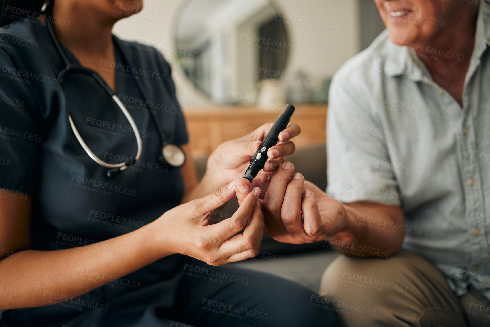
From this vantage point, how far off is the stethoscope at [114, 170]? Answer in a sentence. That's 0.581 meters.
How far into the scene is the black lancet pen at [268, 143], counting from the camera? Tell me briefly. Looks like 0.543 meters.
Depth estimate for the point at [479, 258], please. Tell me briefly. Depth: 0.728 meters.
The point at [275, 144] is how far from the camera? Tell me briefly. Somewhere near 0.548 meters.
Tell me the distance from the camera to the point at [139, 239]. Tell me briefly. Somewhere near 0.548 meters.
Depth estimate for the point at [3, 277], please. Tell me briefly. 0.529 meters.
What's the as-the-crow-flies distance from the stethoscope at [114, 170] to the black lancet pen at [268, 143]? Tell me briefly. Around 0.207 meters, point to point.
